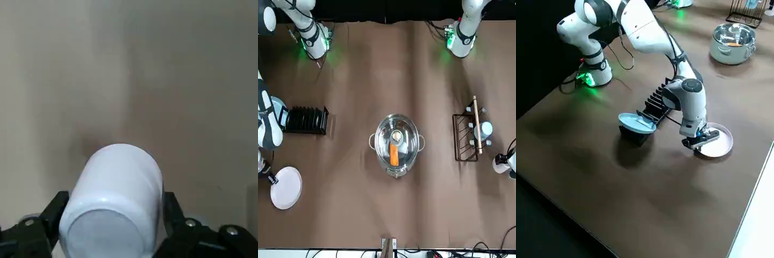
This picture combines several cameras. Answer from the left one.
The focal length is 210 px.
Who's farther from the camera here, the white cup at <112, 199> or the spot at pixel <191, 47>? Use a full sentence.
Comparing how far the white cup at <112, 199> and the spot at pixel <191, 47> are from the camera, the farther is the spot at pixel <191, 47>.
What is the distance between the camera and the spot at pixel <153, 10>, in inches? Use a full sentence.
The image puts the spot at pixel <153, 10> at a depth of 6.8 inches.
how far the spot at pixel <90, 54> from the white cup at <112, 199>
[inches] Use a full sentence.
Between the spot at pixel <90, 54> and the white cup at <112, 199>, the distance is 5.0 inches.
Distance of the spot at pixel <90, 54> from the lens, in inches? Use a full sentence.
Measured from the camera, the spot at pixel <90, 54> is 7.1 inches away.
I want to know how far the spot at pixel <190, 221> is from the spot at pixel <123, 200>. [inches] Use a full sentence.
Measured in 3D, the distance from the spot at pixel <190, 221> to the spot at pixel <123, 200> is 1.4 inches.
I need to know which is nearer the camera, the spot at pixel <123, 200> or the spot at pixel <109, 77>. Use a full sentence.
Between the spot at pixel <123, 200> and the spot at pixel <109, 77>, the one closer to the camera is the spot at pixel <123, 200>.
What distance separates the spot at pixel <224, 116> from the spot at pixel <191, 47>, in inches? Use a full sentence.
The spot at pixel <224, 116> and the spot at pixel <191, 47> are 2.6 inches apart.
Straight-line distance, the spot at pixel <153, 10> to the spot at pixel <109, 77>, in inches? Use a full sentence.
The distance from the spot at pixel <153, 10> to the spot at pixel <109, 77> is 2.6 inches.
